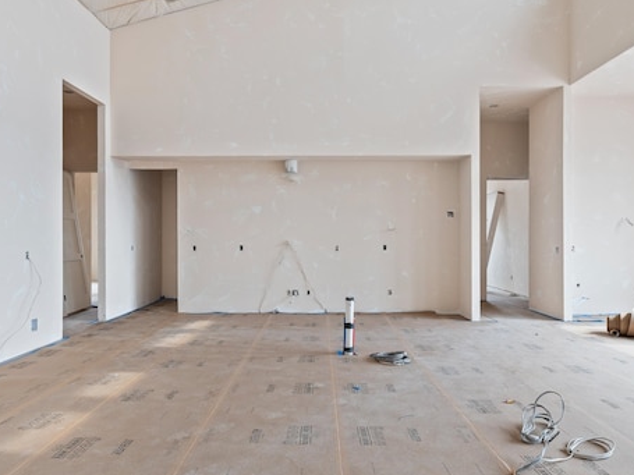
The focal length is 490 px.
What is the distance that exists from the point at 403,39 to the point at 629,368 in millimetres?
5246

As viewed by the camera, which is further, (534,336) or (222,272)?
(222,272)

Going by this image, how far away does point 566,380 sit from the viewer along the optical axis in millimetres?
4222

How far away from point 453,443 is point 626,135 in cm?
685

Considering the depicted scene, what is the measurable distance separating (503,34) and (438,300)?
4168 millimetres

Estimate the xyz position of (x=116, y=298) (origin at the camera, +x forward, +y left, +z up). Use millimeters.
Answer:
(7512, 3103, -950)

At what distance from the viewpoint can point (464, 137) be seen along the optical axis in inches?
286

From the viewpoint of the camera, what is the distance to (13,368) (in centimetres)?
464

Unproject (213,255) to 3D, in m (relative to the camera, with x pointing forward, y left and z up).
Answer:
(8.02, 1.70, -0.30)

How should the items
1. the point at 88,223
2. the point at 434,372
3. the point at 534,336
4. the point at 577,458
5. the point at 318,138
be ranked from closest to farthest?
the point at 577,458 < the point at 434,372 < the point at 534,336 < the point at 318,138 < the point at 88,223

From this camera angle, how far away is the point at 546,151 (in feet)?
25.0

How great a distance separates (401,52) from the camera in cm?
727

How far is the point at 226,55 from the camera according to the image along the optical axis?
737 centimetres

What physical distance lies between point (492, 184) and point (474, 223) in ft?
16.9

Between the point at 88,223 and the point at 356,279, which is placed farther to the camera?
the point at 88,223

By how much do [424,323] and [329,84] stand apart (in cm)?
380

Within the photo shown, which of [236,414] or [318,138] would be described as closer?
[236,414]

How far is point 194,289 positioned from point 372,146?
3695 mm

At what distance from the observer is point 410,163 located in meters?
7.96

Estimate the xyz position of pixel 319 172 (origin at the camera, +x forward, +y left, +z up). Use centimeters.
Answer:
(800, -4, 107)

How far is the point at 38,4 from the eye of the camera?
5509 millimetres

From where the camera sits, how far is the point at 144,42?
741 cm

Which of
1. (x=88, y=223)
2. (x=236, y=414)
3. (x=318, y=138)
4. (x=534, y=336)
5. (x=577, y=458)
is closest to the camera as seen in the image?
(x=577, y=458)
